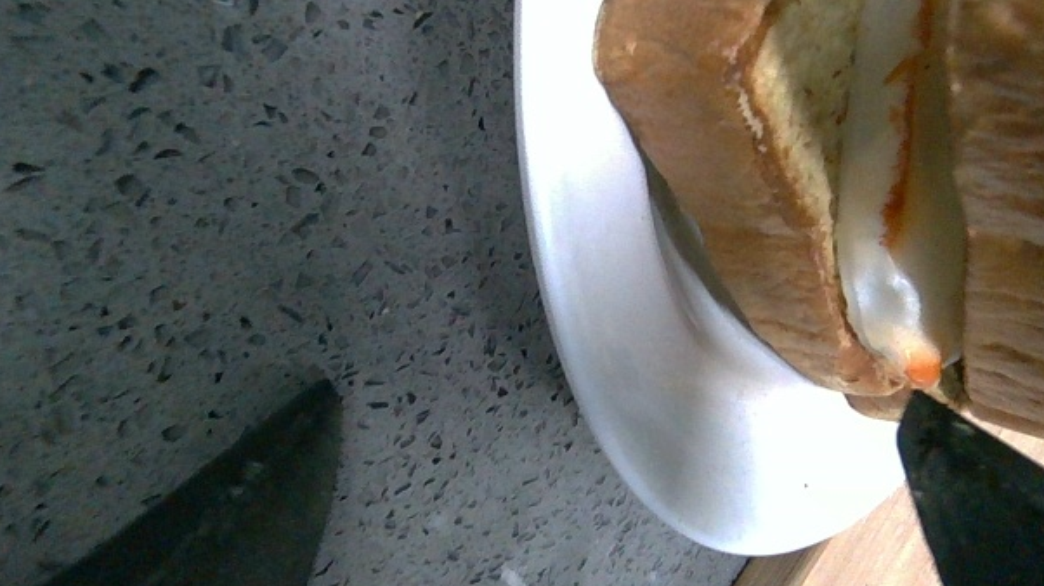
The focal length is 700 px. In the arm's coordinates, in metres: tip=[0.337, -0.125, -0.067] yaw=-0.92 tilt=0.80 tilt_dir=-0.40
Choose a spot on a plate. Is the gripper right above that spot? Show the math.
Plate: at (755, 462)
Where the gripper would land: (618, 411)
Error right in the image ≈ 0.039 m
Error up in the image ≈ -0.018 m
Image right, in the arm's axes = (cos(yaw), sin(yaw)) = (cos(-0.92), sin(-0.92)) = (0.606, -0.796)
Image up, in the arm's axes = (-sin(yaw), cos(yaw)) = (0.796, 0.606)
Move = error right · image right + error up · image up = 0.039 · (0.606, -0.796) + (-0.018) · (0.796, 0.606) = (0.009, -0.042) m
Goal = tip + move = (0.337, -0.125) + (0.009, -0.042) = (0.346, -0.167) m
Length of the move = √(0.009² + (-0.042)²) = 0.043 m
Lined up (within 0.02 m)? 0.043 ≥ 0.02, so no
